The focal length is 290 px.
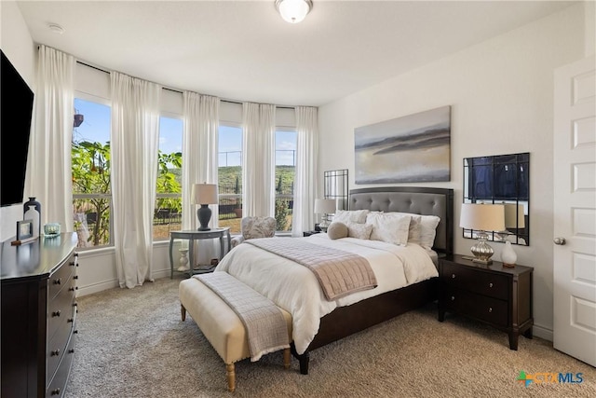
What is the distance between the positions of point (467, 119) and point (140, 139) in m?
4.29

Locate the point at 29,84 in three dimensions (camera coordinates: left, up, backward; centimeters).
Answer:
(282, 120, -301)

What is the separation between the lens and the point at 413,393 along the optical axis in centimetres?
192

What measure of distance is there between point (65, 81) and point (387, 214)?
13.9 feet

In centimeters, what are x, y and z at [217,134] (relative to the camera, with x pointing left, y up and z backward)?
(139, 111, -494)

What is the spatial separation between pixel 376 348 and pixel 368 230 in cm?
141

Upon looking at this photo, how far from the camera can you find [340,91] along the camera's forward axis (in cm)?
468

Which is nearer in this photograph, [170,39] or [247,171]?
[170,39]

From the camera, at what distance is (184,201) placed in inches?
183

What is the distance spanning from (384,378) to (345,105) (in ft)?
13.3

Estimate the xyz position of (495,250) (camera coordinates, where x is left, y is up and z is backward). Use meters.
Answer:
(-2.08, -0.54, -3.00)

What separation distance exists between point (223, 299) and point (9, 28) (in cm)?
285

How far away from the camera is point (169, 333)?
273 centimetres

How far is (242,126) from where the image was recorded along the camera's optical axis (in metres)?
5.22

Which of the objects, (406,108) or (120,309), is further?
(406,108)

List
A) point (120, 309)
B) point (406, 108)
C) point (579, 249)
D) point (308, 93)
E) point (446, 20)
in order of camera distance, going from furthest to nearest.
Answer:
point (308, 93) → point (406, 108) → point (120, 309) → point (446, 20) → point (579, 249)

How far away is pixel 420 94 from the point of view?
12.2ft

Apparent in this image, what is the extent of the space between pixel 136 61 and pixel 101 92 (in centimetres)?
77

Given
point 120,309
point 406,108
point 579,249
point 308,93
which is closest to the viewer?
point 579,249

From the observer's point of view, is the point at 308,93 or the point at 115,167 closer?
the point at 115,167

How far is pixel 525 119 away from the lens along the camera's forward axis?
2773mm

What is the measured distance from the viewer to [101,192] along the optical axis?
403cm

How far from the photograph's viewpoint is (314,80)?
4191 millimetres
